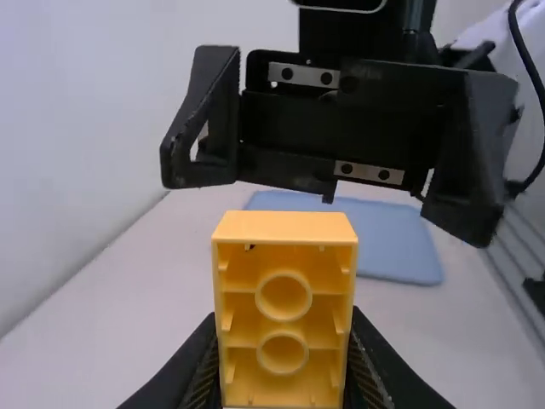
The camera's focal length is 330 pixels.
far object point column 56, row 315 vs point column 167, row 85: Point column 167, row 85
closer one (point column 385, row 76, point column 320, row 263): Point column 320, row 263
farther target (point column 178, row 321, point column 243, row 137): Point column 178, row 321
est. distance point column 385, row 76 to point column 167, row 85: 71.6cm
